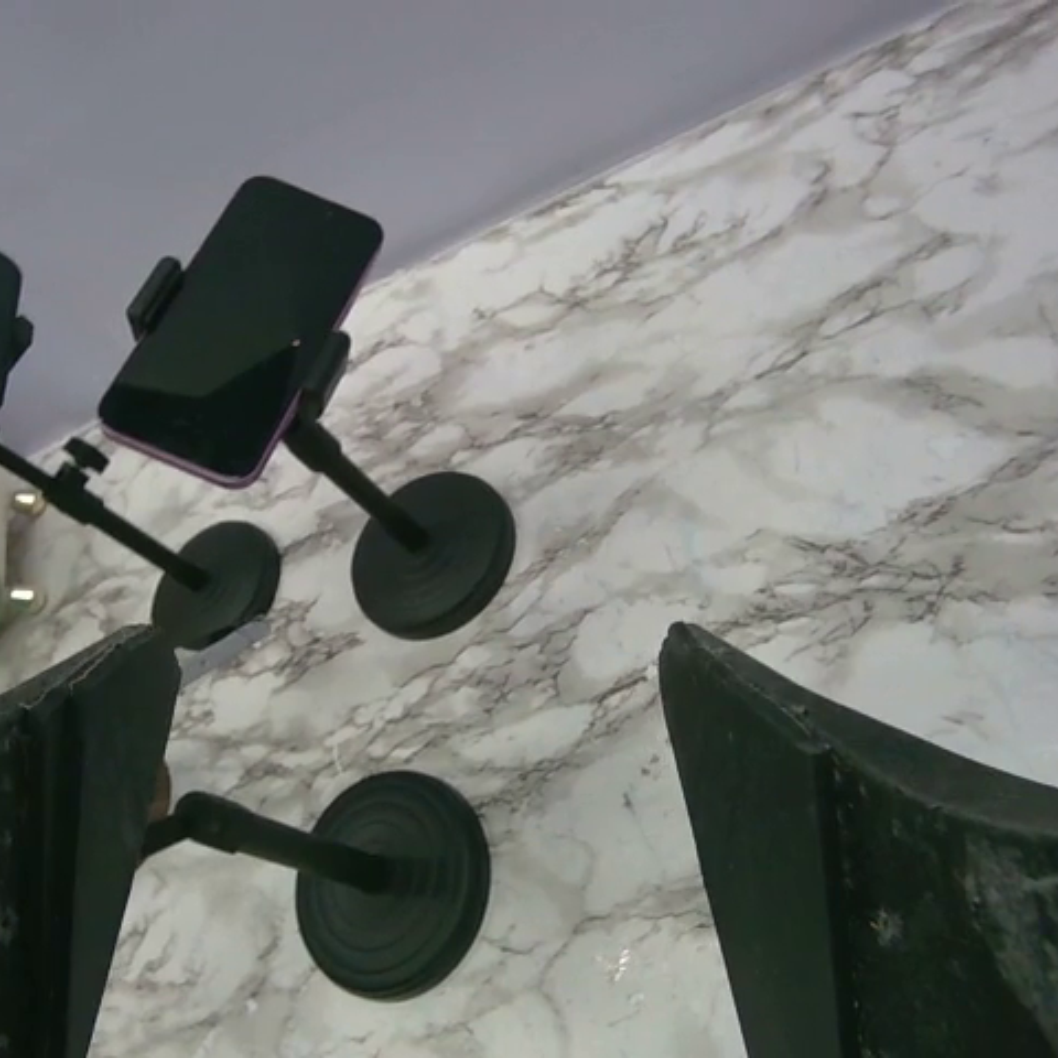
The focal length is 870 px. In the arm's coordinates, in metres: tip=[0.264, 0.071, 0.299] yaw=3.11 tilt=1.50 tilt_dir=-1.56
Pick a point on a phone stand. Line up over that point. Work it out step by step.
Phone stand: at (391, 869)
Going straight down, the gripper lands at: (785, 931)
Error right in the picture ≈ -0.182 m
Error up in the picture ≈ 0.045 m
Picture right, in the arm's axes = (cos(yaw), sin(yaw)) = (cos(3.11), sin(3.11)) = (-1.000, 0.032)
Picture up, in the arm's axes = (-sin(yaw), cos(yaw)) = (-0.032, -1.000)
Move = error right × picture right + error up × picture up = -0.182 × (-1.000, 0.032) + 0.045 × (-0.032, -1.000) = (0.181, -0.051) m
New position = tip + move = (0.264, 0.071) + (0.181, -0.051) = (0.445, 0.020) m
Distance to move = √(0.181² + (-0.051)²) = 0.188 m
Lined up before moving (within 0.02 m)? 0.188 ≥ 0.02, so no
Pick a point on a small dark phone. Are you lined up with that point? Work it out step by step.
Small dark phone: at (206, 395)
Going straight down, the gripper lands at: (785, 931)
Error right in the picture ≈ -0.139 m
Error up in the picture ≈ 0.180 m
Picture right, in the arm's axes = (cos(yaw), sin(yaw)) = (cos(3.11), sin(3.11)) = (-1.000, 0.032)
Picture up, in the arm's axes = (-sin(yaw), cos(yaw)) = (-0.032, -1.000)
Move = error right × picture right + error up × picture up = -0.139 × (-1.000, 0.032) + 0.180 × (-0.032, -1.000) = (0.133, -0.184) m
New position = tip + move = (0.264, 0.071) + (0.133, -0.184) = (0.397, -0.113) m
Distance to move = √(0.133² + (-0.184)²) = 0.227 m
Lined up (within 0.02 m)? 0.227 ≥ 0.02, so no
